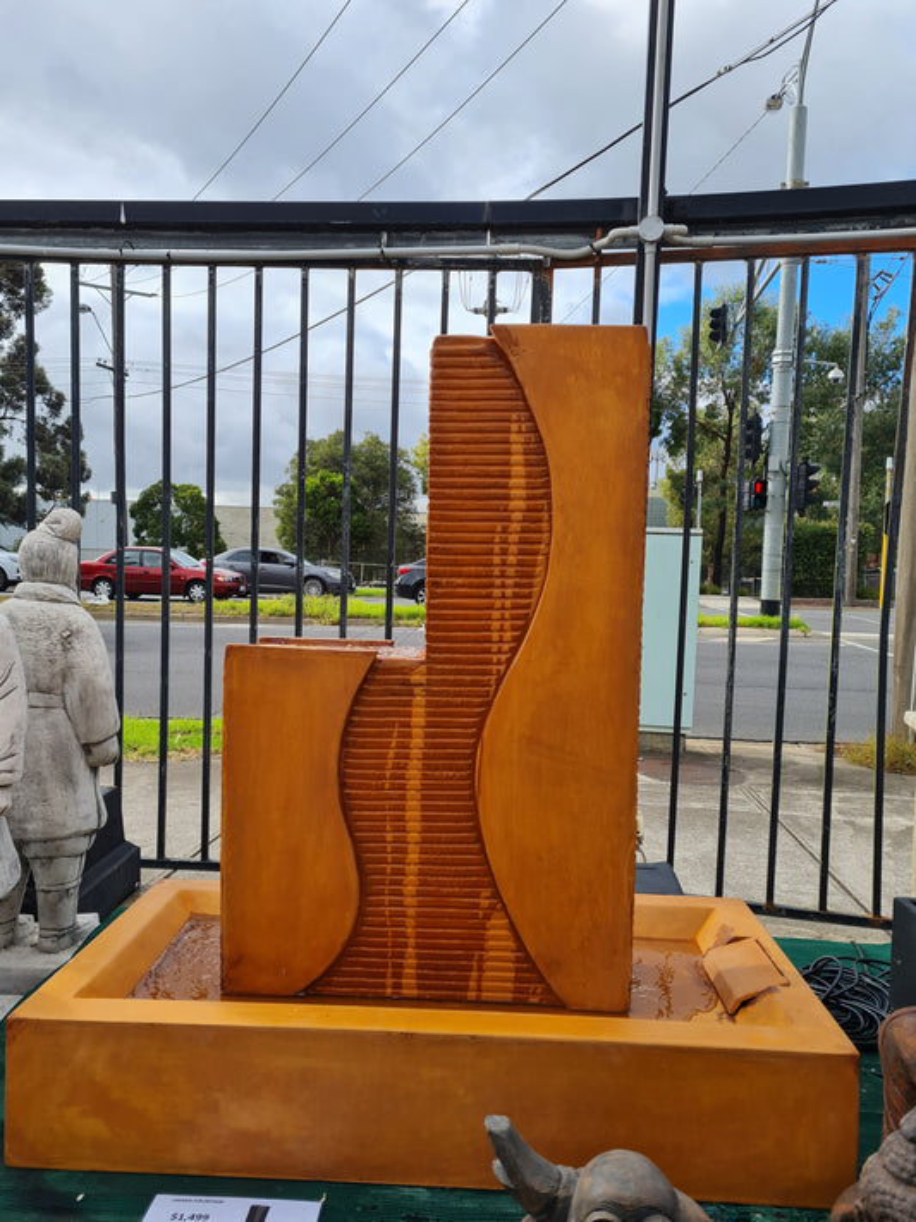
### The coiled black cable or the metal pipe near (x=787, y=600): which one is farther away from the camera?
metal pipe

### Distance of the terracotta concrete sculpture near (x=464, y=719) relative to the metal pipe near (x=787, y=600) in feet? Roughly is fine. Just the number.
4

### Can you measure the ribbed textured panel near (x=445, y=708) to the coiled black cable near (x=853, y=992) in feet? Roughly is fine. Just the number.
4

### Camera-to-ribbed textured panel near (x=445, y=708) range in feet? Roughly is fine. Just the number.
6

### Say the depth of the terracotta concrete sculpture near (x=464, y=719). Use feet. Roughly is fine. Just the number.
6

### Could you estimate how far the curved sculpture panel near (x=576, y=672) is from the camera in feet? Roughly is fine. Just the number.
6

